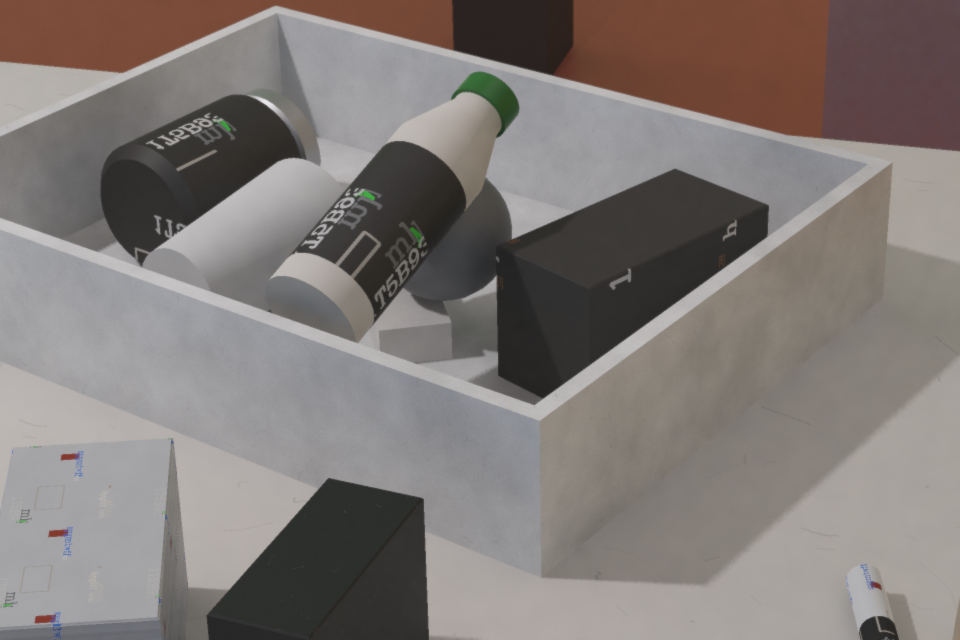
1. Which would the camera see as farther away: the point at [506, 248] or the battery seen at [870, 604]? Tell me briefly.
Looks like the point at [506, 248].
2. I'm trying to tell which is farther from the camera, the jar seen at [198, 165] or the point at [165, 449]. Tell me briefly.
I think the jar seen at [198, 165].
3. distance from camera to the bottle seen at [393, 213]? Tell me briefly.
Roughly 98 centimeters.
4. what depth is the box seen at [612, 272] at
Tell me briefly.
It's roughly 100 centimeters from the lens.
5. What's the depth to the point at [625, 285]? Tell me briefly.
Close to 100 centimeters.
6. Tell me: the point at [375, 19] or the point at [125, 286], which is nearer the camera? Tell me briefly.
Pretty sure it's the point at [125, 286].
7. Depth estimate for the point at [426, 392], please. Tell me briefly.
I'd say 92 centimeters.
